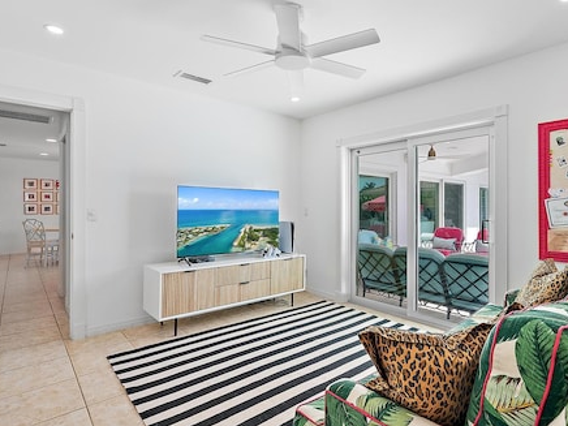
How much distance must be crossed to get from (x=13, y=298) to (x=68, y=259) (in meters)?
1.60

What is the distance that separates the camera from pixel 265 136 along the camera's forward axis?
4.71 meters

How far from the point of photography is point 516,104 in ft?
9.55

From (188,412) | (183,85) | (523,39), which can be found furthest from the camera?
(183,85)

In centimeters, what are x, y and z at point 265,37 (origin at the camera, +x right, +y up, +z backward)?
(-13, 132, -269)

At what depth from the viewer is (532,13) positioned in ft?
7.34

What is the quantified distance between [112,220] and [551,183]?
12.7ft

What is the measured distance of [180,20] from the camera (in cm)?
250

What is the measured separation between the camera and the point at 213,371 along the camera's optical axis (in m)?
2.70

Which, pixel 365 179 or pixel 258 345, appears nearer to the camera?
pixel 258 345

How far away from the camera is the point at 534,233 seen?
9.22ft

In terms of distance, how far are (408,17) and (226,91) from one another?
2.20m

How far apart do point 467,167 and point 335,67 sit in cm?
190

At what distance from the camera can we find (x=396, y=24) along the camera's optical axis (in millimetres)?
2440

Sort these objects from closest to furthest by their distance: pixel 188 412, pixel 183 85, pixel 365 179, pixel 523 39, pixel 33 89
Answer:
pixel 188 412 < pixel 523 39 < pixel 33 89 < pixel 183 85 < pixel 365 179

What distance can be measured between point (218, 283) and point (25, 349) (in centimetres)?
164

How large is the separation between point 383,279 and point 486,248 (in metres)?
1.31

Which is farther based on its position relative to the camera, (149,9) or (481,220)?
(481,220)

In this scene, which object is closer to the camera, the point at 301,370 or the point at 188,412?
the point at 188,412

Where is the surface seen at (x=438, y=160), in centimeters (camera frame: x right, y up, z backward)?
(165, 56, -374)

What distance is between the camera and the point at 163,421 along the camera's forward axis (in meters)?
2.11

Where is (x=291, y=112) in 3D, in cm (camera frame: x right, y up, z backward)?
(11, 134, -479)

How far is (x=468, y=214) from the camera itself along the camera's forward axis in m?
3.56
